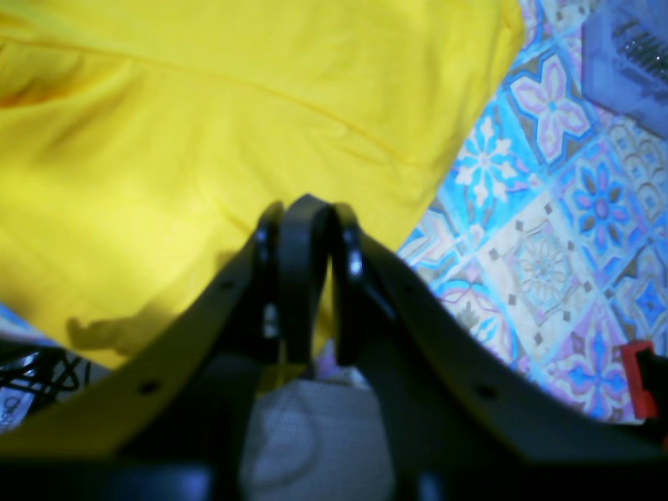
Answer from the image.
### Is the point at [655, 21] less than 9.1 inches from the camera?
Nope

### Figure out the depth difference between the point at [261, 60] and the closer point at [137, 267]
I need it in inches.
1.7 inches

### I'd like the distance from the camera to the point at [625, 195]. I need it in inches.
13.2 inches

